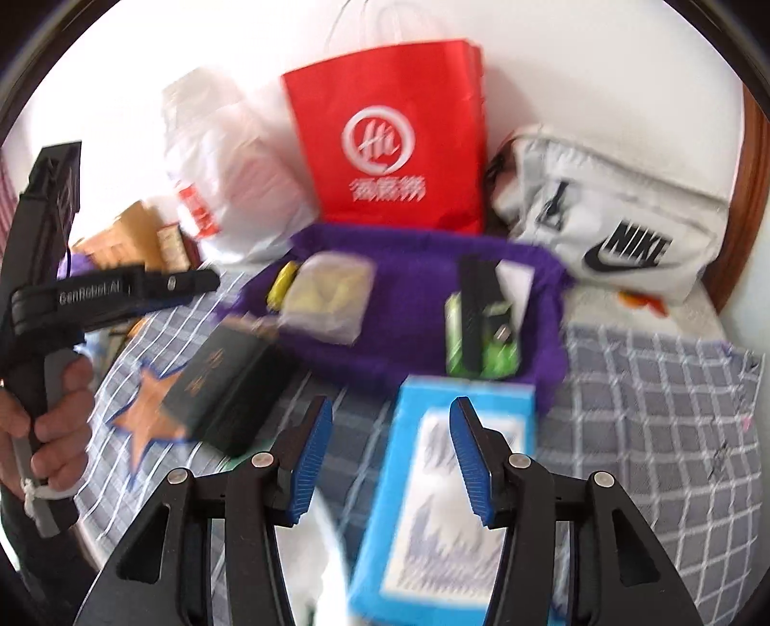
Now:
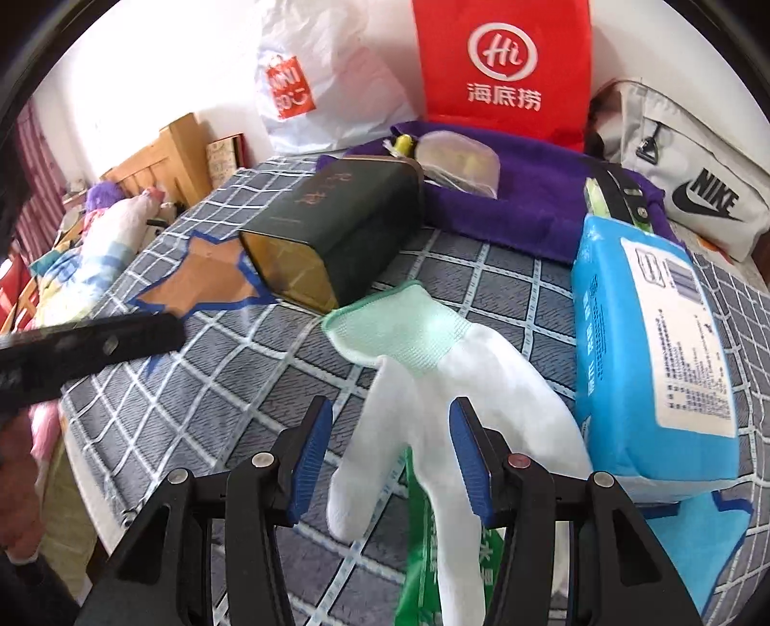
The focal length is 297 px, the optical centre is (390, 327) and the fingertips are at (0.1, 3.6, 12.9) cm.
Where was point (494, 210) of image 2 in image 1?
[341, 363]
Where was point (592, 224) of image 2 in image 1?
[403, 396]
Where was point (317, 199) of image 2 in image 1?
[199, 385]
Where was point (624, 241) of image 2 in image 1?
[426, 417]
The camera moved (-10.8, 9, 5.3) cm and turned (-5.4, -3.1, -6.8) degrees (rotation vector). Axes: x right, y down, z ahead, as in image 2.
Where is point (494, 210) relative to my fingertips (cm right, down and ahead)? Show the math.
In image 1: (341, 363)
Lens distortion: too large to triangulate
Depth ≈ 19.5 cm
Right of the camera ≈ 7.6 cm
Down from the camera ≈ -8.5 cm
Offset = (right, down, depth) - fingertips = (7.6, -8.5, 19.5) - (0.1, 3.6, 12.9) = (7.5, -12.1, 6.6) cm
Between the fingers? no
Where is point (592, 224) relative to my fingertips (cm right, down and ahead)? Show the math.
In image 1: (403, 396)
Lens distortion: too large to triangulate
Depth ≈ 14.1 cm
Right of the camera ≈ 12.1 cm
Down from the camera ≈ -6.2 cm
Offset = (right, down, depth) - fingertips = (12.1, -6.2, 14.1) - (0.1, 3.6, 12.9) = (12.0, -9.8, 1.2) cm
Between the fingers? no
